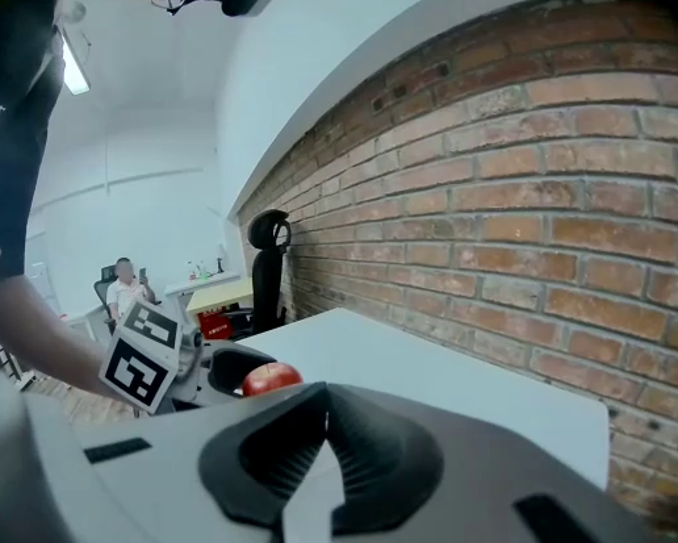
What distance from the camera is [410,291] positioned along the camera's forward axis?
48.4cm

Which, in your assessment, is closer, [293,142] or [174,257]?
[293,142]

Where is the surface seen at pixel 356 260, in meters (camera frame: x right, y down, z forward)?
(0.056, -0.034, 0.633)

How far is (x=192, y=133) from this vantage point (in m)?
1.859

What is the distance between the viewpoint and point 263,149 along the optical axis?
75.4 centimetres

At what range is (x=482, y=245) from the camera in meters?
0.327

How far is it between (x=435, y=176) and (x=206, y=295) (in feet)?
4.990

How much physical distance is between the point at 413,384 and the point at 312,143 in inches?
32.73

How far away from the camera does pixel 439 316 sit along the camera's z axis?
425 mm

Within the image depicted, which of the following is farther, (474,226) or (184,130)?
(184,130)

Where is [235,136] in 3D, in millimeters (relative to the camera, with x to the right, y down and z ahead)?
(-684, -925, 1136)

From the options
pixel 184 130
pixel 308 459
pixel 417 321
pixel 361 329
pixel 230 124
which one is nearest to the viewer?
pixel 308 459

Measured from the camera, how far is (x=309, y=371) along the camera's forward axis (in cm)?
40.2

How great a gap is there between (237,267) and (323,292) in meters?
1.816

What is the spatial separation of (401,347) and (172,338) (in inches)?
17.53

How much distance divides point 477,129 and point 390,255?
34.0 cm

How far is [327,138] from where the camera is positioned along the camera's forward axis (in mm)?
626

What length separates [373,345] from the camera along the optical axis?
0.477 meters

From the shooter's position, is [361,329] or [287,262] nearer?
[361,329]

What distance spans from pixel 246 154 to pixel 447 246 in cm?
111.6

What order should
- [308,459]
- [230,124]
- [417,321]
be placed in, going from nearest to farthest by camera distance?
[308,459] < [417,321] < [230,124]

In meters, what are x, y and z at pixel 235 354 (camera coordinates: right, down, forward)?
(-0.138, 0.109, 0.234)

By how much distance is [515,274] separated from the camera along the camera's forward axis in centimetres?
28.4
